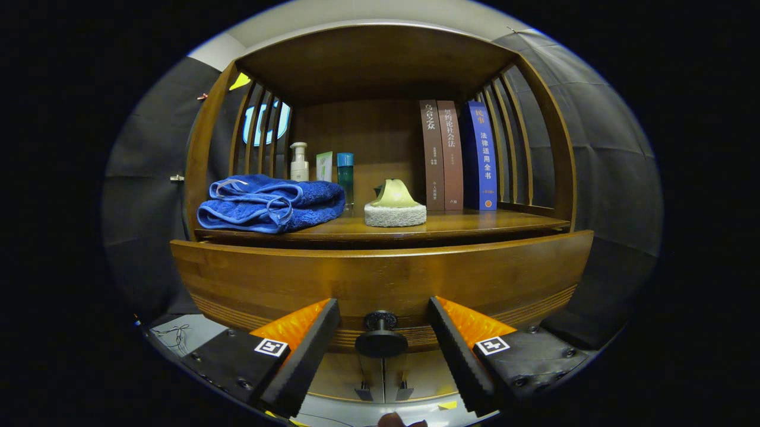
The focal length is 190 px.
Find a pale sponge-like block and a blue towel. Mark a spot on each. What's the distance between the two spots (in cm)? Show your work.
Pale sponge-like block: at (381, 217), depth ≈ 20.5 cm
Blue towel: at (259, 203), depth ≈ 17.9 cm
Difference across the image ≈ 13.3 cm
Depth difference = 20.5 - 17.9 = 2.6 cm
Distance = √(difference across the image² + depth difference²) = √(13.3² + 2.6²) = 13.6 cm
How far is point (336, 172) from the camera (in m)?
0.428
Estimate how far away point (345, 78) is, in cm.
32.9
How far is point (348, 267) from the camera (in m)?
0.133
